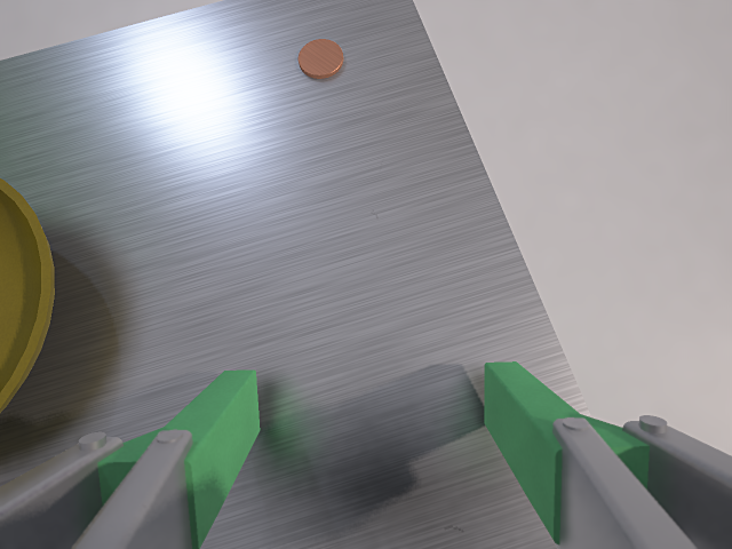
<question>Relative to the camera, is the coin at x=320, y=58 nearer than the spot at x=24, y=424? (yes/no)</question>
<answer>no</answer>
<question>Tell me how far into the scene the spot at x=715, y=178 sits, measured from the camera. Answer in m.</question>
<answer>0.159 m</answer>
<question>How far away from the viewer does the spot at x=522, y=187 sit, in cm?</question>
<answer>16.2 cm</answer>
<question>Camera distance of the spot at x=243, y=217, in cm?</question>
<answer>16.3 cm</answer>
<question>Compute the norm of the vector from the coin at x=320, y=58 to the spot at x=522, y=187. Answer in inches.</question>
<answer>3.8 in</answer>
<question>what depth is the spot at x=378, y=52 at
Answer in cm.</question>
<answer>18.2 cm</answer>
